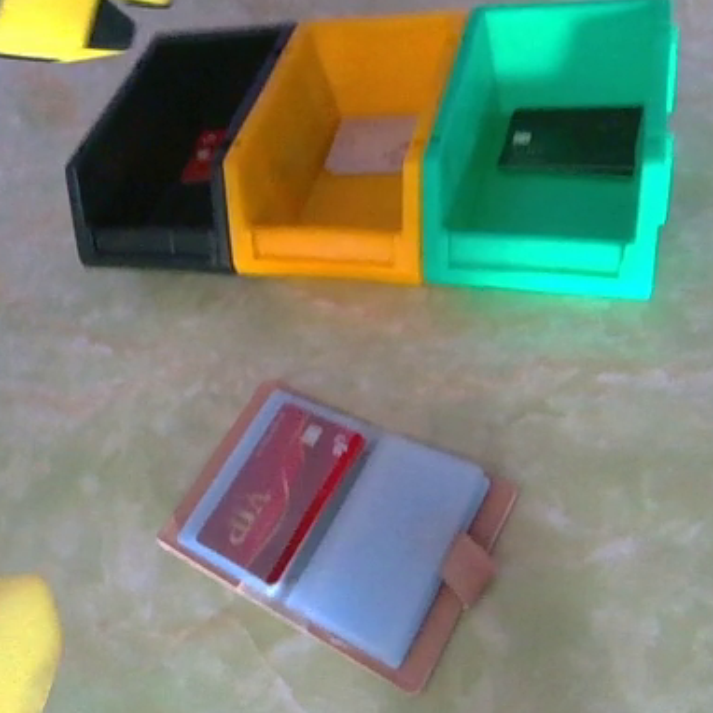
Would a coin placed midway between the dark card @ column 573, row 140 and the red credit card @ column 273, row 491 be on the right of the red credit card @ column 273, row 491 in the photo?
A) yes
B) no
A) yes
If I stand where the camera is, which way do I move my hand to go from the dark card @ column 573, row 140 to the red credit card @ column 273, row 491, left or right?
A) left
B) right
A) left
